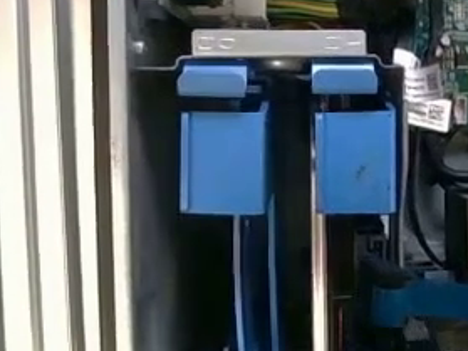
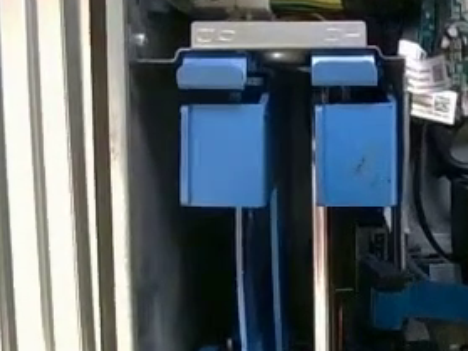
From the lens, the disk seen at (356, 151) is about 16.7 cm away.
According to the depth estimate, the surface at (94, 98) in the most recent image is 16.2 cm from the camera.
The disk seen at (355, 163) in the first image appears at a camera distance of 16.8 cm.
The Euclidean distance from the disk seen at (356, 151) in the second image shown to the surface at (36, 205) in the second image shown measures 22.8 cm.
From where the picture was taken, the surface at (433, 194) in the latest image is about 30.5 cm away.
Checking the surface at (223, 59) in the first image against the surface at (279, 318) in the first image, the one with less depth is the surface at (223, 59) in the first image.
